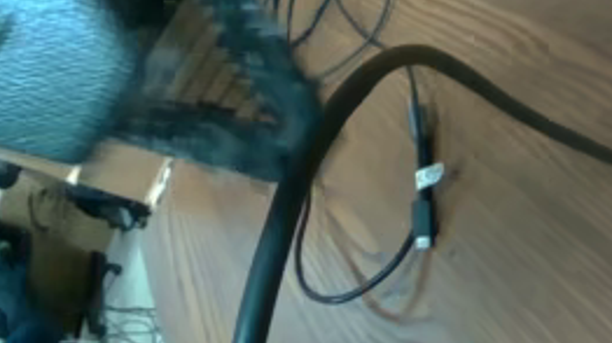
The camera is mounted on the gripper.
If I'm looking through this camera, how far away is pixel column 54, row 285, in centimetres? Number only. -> 363.6
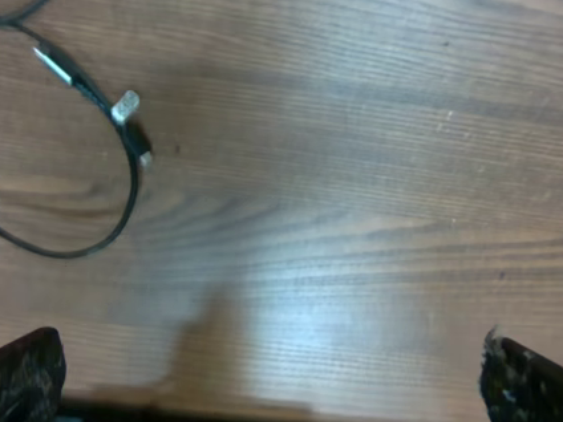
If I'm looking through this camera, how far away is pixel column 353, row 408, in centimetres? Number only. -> 38.4
